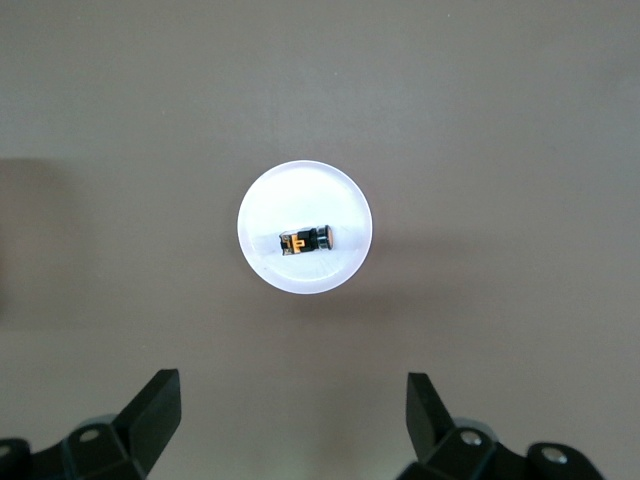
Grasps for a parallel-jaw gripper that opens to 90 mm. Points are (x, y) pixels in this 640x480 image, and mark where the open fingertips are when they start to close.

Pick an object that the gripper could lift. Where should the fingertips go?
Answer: [[304, 221], [309, 255]]

